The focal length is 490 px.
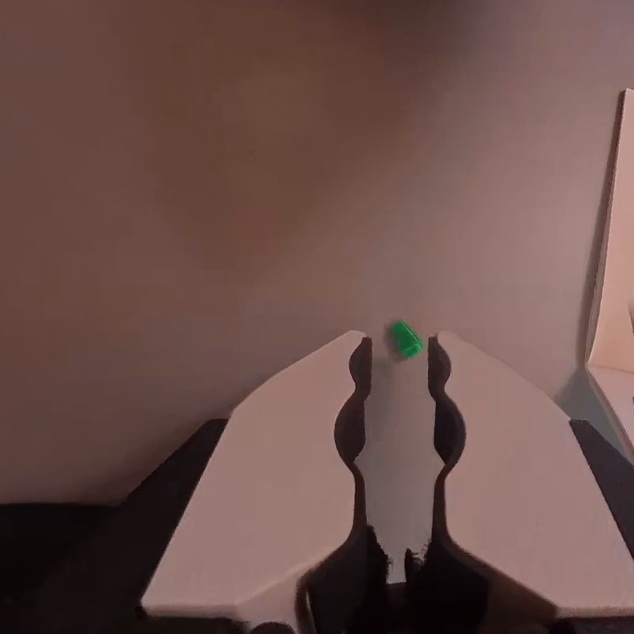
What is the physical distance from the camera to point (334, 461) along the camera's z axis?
0.276 ft

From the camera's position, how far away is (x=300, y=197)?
0.166 m

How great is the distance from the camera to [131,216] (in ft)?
0.542

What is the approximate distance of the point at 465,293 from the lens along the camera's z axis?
162 millimetres

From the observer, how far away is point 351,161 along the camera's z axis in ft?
0.549

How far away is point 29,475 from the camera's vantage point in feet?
0.512

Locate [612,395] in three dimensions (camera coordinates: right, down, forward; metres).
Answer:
(0.095, 0.025, 0.142)

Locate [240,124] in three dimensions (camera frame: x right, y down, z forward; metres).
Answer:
(-0.021, -0.058, 0.169)

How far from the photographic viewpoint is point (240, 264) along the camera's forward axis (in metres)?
0.164

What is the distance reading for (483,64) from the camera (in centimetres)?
17.1
